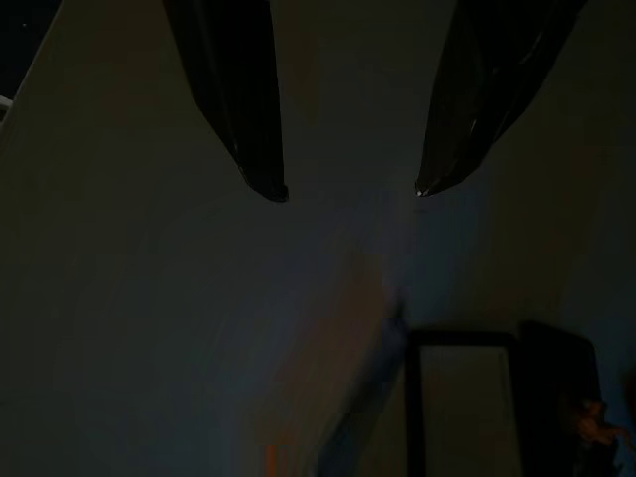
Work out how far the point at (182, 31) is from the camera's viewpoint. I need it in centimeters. ~6.2 centimeters.
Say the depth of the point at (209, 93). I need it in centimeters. ~6.9 centimeters.
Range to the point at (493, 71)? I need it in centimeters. ~6.9 centimeters.
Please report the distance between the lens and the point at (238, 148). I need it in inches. ~3.1 inches.
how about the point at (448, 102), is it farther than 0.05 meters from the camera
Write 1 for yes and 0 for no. 1
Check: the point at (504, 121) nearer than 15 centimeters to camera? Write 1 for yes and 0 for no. 1
